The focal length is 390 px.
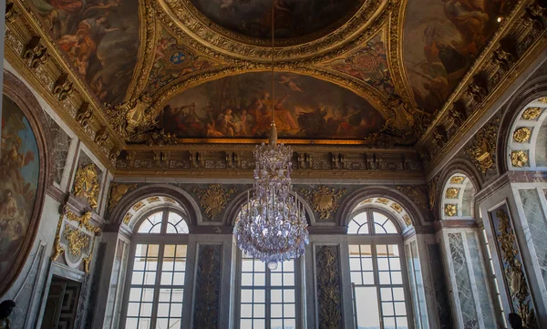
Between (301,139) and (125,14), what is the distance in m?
5.51

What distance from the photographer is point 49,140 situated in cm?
752

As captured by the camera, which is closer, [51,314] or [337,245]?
[51,314]

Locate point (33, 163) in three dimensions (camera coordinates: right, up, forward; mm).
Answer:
(-4344, 16, 7000)

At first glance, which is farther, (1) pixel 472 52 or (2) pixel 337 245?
(2) pixel 337 245

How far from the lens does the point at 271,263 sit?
6.46 m

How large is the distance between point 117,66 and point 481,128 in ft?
27.4

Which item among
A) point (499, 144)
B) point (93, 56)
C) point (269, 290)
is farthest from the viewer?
point (269, 290)

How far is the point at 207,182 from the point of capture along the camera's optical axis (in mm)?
10695

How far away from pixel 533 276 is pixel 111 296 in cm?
910

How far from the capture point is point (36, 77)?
23.3 feet

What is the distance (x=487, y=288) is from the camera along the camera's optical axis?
9.02m

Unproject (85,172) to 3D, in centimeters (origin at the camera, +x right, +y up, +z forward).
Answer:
(-439, -19, 903)

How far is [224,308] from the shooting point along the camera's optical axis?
934cm

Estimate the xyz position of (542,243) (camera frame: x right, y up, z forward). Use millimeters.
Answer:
(4521, -1331, 6496)

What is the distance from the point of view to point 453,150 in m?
9.25

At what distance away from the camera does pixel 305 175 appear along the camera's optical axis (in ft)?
35.4

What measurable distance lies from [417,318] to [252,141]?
6356 millimetres

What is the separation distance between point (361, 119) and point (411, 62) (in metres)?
2.20

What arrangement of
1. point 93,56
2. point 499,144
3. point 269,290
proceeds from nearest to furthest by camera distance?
point 499,144
point 93,56
point 269,290

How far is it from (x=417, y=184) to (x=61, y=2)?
9405 millimetres

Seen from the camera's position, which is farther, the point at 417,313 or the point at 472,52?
the point at 417,313

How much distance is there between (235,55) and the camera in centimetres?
998
